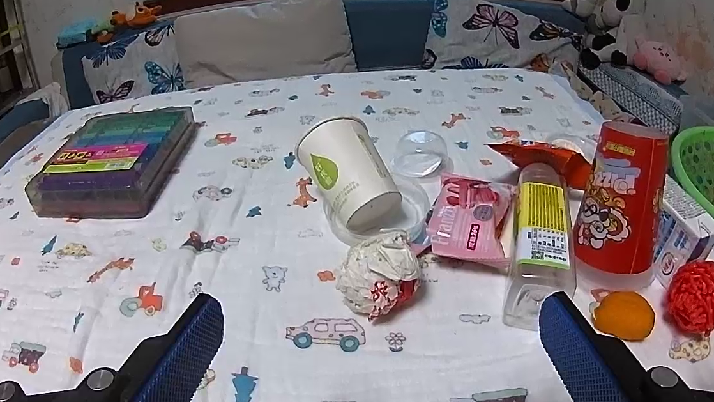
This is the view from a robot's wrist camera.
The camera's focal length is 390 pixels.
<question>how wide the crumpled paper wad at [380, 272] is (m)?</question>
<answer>0.057 m</answer>
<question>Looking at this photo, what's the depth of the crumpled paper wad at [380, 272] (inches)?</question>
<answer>9.6 in</answer>
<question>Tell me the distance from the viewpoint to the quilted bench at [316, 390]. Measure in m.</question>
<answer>0.221 m</answer>
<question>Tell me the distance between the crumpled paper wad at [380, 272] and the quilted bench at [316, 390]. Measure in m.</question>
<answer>0.087 m</answer>
